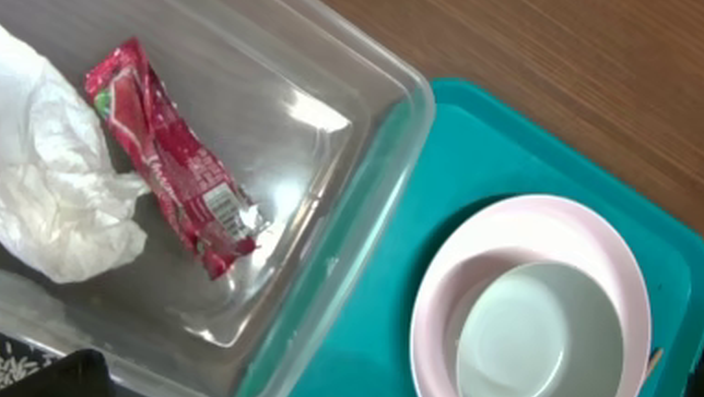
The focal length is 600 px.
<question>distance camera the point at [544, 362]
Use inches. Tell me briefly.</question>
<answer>Close to 16.1 inches.</answer>
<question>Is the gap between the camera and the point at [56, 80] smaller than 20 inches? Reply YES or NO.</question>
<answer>YES</answer>
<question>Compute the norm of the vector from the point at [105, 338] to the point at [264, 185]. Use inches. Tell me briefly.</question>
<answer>It comes to 4.7 inches.</answer>
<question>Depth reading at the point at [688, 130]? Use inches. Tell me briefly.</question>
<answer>Somewhere near 18.2 inches.</answer>
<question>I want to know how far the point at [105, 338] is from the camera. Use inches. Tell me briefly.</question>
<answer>The camera is 13.3 inches from the point at [105, 338].</answer>
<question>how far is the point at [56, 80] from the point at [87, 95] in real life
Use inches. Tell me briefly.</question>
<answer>It's about 0.9 inches.</answer>
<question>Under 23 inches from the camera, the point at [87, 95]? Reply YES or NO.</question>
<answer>YES</answer>
